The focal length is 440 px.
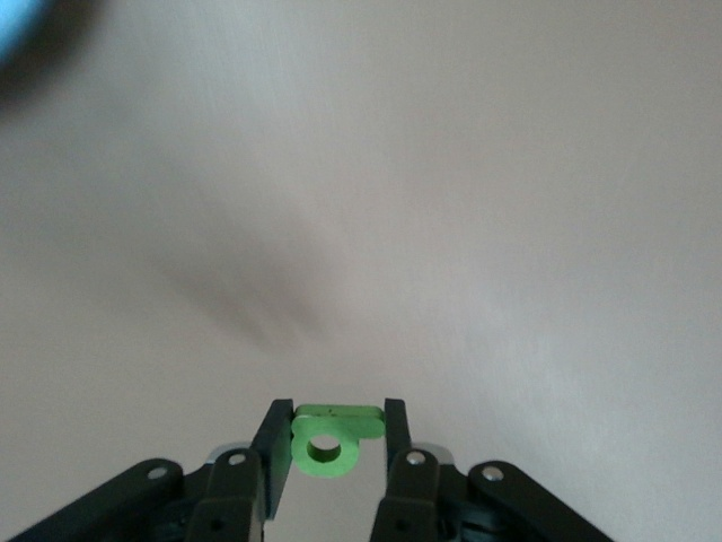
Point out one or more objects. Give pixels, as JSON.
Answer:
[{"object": "green letter", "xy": [327, 437]}]

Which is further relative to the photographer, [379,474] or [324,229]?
[379,474]

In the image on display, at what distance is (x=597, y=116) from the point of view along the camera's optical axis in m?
0.22

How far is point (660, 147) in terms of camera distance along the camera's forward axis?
0.749 feet

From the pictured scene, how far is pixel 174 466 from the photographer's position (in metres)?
0.11

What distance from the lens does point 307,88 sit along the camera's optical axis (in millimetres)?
213

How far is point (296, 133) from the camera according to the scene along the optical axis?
0.21 m

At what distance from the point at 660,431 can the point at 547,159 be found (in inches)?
6.80

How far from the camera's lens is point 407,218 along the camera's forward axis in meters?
0.23

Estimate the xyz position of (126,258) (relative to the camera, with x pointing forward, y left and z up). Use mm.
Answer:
(218, 119, 9)

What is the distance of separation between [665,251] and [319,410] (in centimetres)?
20.9

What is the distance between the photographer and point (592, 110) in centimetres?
22.3

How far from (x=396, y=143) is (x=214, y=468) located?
0.17 m

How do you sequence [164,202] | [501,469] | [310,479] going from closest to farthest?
[501,469]
[164,202]
[310,479]

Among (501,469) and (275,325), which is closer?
(501,469)

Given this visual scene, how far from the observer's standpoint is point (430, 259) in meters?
0.23

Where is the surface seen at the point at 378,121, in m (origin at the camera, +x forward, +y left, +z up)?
(0.217, -0.007, 0.077)

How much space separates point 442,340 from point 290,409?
0.11 m
